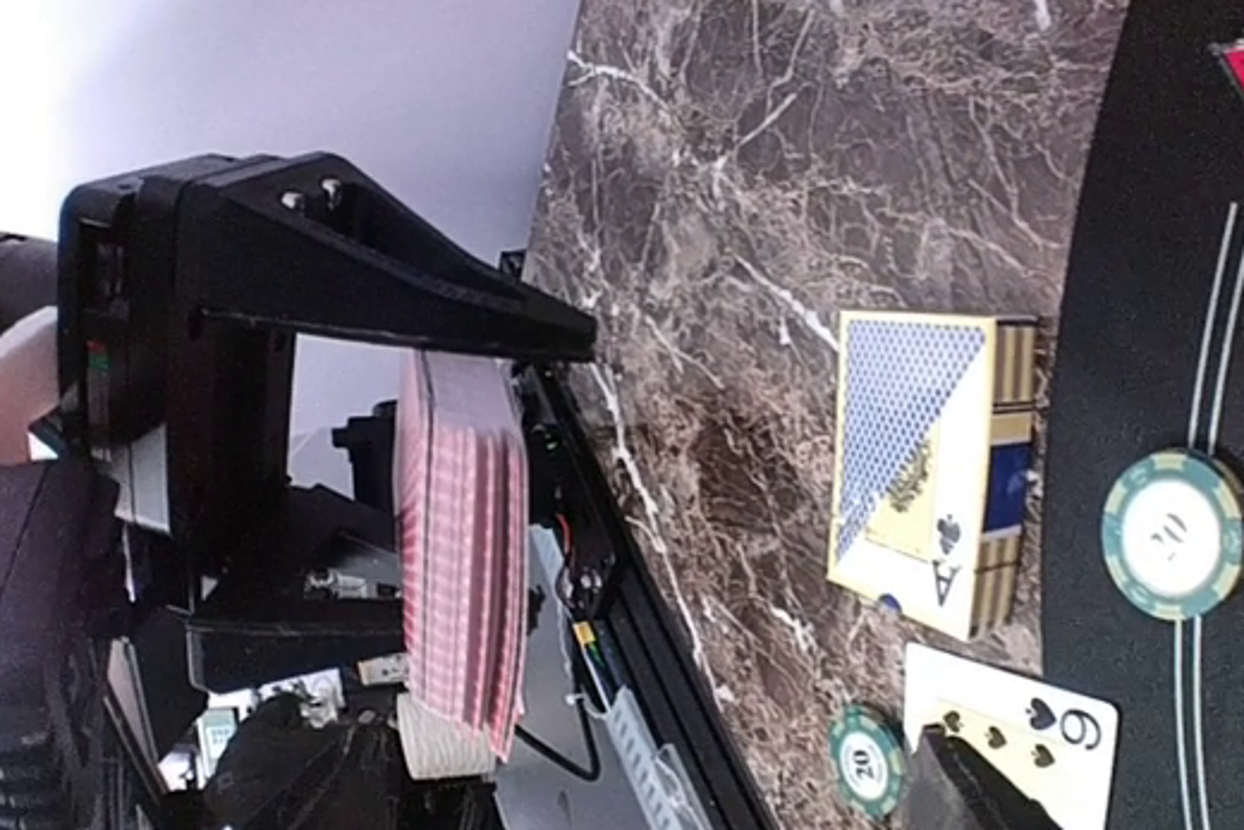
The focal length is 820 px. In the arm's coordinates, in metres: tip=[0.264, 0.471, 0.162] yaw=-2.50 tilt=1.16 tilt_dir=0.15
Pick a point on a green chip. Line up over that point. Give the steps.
Green chip: pixel (1175, 513)
Spot straight below the gripper: (1190, 593)
Offset right in the image ≈ -0.005 m
Offset up in the image ≈ 0.019 m
Image right, in the arm's axes = (cos(yaw), sin(yaw)) = (cos(-2.50), sin(-2.50)) = (-0.801, -0.598)
Image up, in the arm's axes = (-sin(yaw), cos(yaw)) = (0.598, -0.801)
Move = offset right × image right + offset up × image up = -0.005 × (-0.801, -0.598) + 0.019 × (0.598, -0.801) = (0.015, -0.012) m
New position = tip + move = (0.264, 0.471) + (0.015, -0.012) = (0.279, 0.459) m
Distance to move = √(0.015² + (-0.012)²) = 0.019 m
Lined up already (within 0.02 m)? 0.019 < 0.02, so yes
